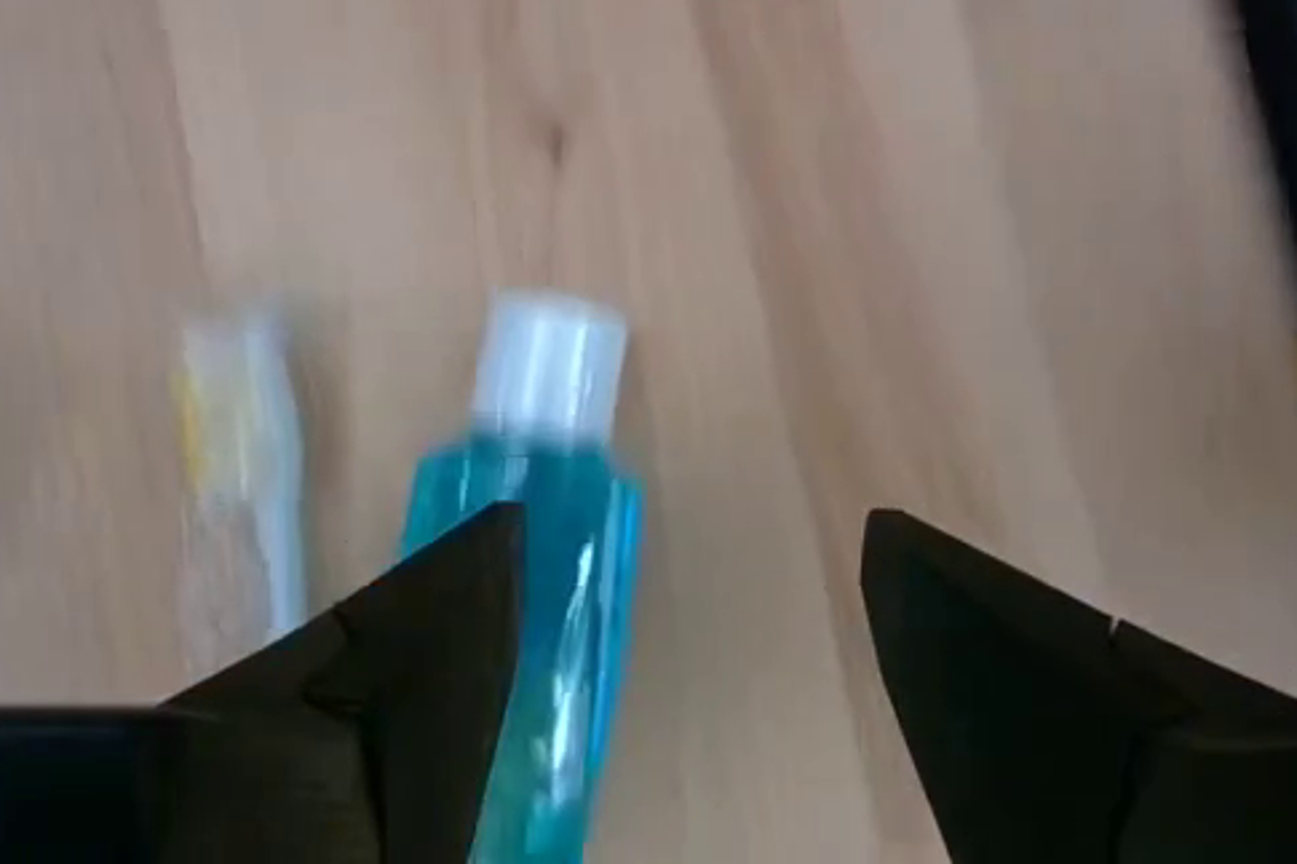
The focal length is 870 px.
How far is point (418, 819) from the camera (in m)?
0.069
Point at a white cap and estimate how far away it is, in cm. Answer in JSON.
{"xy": [554, 346], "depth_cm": 14.3}
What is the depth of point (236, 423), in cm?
15.6
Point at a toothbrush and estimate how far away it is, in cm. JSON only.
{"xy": [233, 386], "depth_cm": 15.7}
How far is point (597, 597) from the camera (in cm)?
13.6
